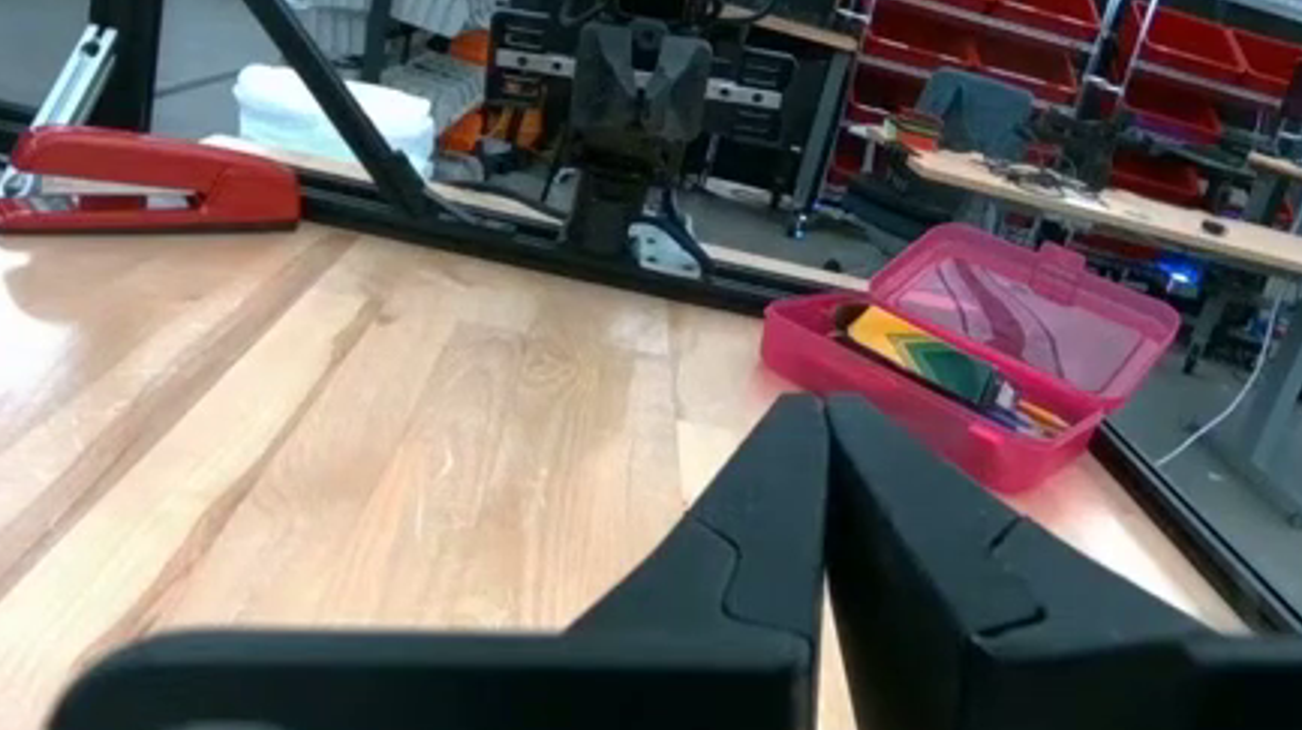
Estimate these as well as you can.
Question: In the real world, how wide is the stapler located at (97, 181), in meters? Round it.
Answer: 0.06

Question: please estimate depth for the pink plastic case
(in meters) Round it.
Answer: 0.77

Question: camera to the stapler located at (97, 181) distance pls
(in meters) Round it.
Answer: 0.60

